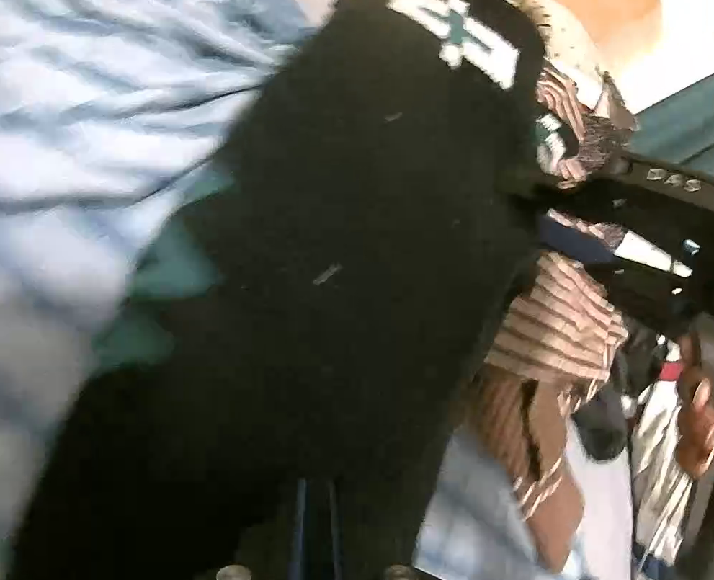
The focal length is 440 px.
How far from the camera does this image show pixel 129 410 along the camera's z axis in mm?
118

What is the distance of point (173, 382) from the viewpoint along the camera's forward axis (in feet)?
0.414

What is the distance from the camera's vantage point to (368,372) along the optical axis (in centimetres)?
15.0

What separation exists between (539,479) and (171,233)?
28.8 cm

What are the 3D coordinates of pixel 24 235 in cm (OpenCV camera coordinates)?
(-10.9, -2.4, 11.9)

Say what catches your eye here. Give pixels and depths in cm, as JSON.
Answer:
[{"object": "black sock", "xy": [322, 243], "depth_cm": 15.5}]

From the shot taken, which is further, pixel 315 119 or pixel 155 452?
pixel 315 119

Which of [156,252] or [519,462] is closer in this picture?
[156,252]

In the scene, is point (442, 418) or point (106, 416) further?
point (442, 418)

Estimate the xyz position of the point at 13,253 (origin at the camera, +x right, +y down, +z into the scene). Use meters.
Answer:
(-0.111, -0.018, 0.114)

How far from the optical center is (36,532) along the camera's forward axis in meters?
0.087

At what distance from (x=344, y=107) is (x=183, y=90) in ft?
0.263

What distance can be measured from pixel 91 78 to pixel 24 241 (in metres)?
0.081

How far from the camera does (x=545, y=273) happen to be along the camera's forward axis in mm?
279

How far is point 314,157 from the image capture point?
0.531 feet

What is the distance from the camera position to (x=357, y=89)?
0.575ft

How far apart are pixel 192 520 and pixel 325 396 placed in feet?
0.191

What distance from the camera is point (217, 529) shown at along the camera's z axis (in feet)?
0.372
